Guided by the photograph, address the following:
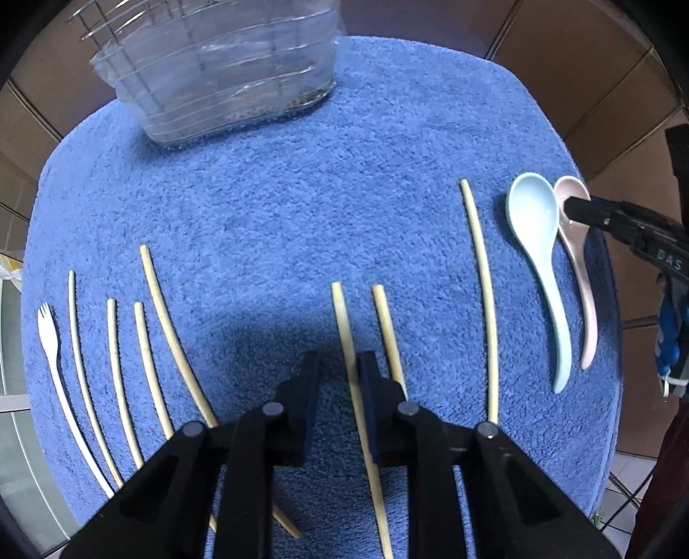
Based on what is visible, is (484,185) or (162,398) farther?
(484,185)

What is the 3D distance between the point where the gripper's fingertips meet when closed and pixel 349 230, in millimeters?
65

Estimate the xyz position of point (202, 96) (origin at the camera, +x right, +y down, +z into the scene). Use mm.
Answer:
(-76, -106, 101)

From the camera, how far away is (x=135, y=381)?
0.11m

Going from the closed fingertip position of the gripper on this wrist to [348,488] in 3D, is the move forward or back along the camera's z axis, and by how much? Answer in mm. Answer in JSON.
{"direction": "back", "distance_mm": 23}

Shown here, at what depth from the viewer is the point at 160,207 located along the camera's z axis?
0.419 feet

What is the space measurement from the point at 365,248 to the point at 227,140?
0.11 m

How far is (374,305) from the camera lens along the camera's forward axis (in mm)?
126

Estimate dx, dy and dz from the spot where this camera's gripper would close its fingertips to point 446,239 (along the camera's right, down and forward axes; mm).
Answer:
(58, -62, 4)

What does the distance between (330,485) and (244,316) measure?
9.7 cm

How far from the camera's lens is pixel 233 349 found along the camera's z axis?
11.7cm

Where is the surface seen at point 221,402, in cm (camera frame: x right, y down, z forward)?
(-5.8, 5.5, 11.1)

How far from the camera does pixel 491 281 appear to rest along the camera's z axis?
132 mm

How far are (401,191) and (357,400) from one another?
113 millimetres

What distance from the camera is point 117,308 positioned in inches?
4.53

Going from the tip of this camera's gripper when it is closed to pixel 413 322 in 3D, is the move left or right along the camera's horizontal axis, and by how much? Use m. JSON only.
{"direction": "right", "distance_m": 0.035}

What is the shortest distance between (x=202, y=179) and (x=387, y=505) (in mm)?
213

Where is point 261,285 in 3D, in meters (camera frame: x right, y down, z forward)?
(-0.038, -0.002, 0.124)

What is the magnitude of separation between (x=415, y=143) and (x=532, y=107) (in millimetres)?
189

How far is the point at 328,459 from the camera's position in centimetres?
11.1

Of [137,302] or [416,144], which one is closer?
[137,302]

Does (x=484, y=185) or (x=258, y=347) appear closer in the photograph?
(x=258, y=347)

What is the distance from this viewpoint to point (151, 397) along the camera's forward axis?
10.8cm

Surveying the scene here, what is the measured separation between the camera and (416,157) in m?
0.14

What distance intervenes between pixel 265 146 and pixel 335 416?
6.07 inches
